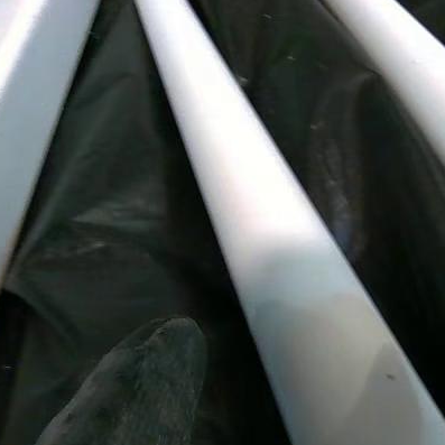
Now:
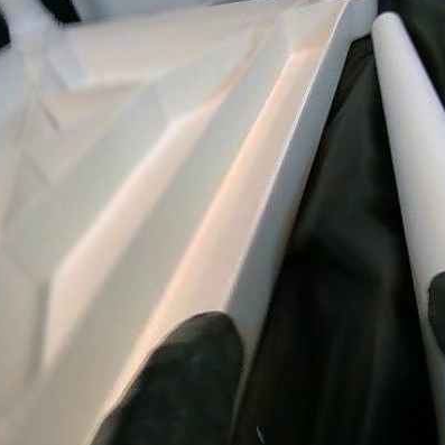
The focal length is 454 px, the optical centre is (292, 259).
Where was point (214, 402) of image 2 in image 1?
on the gripper
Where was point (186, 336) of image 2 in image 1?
on the gripper
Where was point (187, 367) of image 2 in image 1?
on the gripper
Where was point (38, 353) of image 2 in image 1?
out of view
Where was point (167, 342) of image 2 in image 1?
on the gripper
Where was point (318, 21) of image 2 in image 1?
out of view
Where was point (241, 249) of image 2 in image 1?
out of view
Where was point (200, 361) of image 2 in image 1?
on the gripper
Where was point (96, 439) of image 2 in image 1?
on the gripper
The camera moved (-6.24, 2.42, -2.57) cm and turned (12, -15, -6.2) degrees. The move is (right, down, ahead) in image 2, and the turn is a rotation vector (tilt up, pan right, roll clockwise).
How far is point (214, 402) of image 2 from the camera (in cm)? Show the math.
In image 1: it moves with the camera, so can't triangulate
Estimated depth ≈ 7.3 cm
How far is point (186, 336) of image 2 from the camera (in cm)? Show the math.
In image 1: it moves with the camera, so can't triangulate
Estimated depth ≈ 8.7 cm
